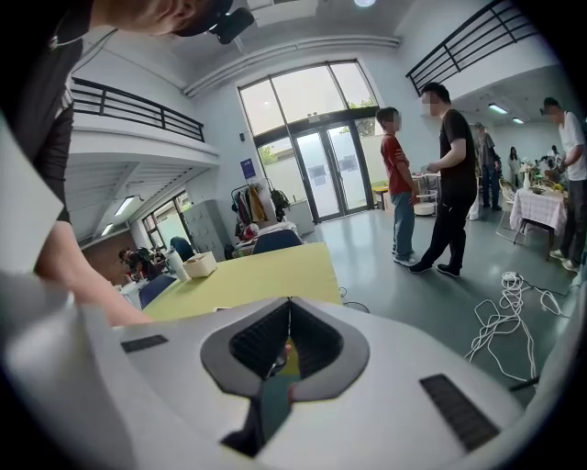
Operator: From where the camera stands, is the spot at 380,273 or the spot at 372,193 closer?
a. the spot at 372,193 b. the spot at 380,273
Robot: b
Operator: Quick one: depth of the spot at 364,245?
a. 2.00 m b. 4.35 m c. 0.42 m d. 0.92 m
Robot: a
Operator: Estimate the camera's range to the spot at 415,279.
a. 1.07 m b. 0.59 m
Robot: a
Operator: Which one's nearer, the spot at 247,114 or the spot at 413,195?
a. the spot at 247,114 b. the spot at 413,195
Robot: b
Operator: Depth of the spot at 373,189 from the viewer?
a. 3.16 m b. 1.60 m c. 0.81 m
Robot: a
